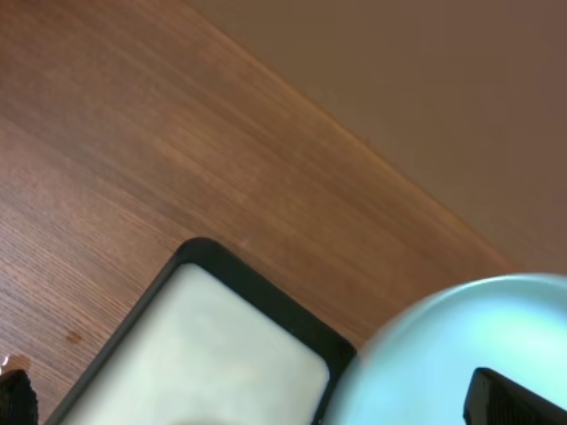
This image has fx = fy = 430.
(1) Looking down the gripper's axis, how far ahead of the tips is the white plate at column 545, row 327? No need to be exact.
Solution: Estimated 0.10 metres.
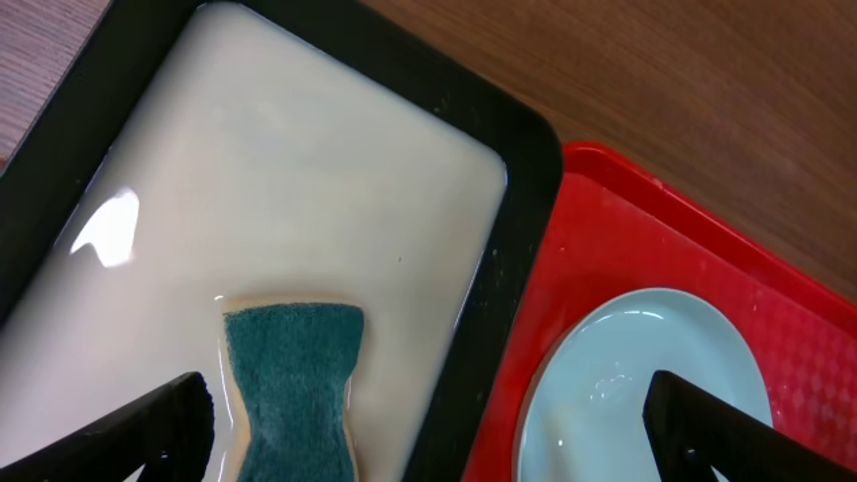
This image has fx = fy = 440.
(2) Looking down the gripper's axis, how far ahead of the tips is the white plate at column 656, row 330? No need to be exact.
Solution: Estimated 0.15 metres.
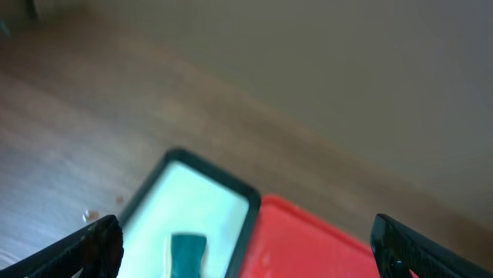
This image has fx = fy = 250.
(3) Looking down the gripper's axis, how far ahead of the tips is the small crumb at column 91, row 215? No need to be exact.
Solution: Estimated 0.20 metres.
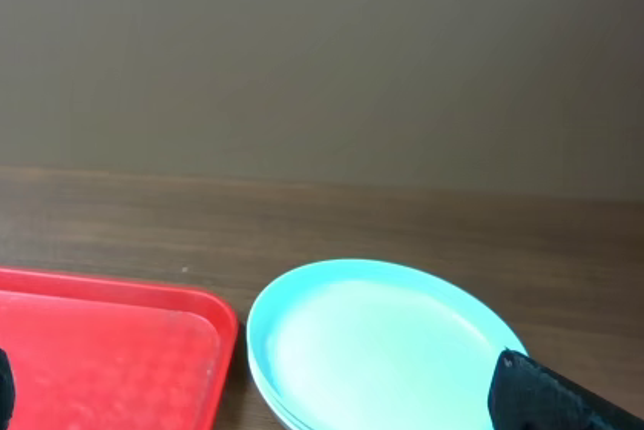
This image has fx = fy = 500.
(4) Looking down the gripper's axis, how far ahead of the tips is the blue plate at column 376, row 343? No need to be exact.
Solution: Estimated 0.21 metres.
